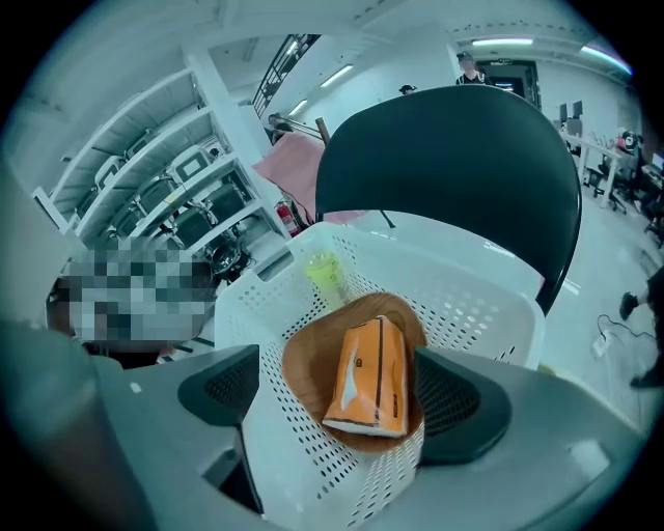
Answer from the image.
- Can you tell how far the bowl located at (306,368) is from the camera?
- About 24.2cm.
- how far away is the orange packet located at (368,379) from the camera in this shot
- About 15.8cm.
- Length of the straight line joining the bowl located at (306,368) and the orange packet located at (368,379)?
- Straight line: 12.8cm.
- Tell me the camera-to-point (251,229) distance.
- That's 181.0cm.
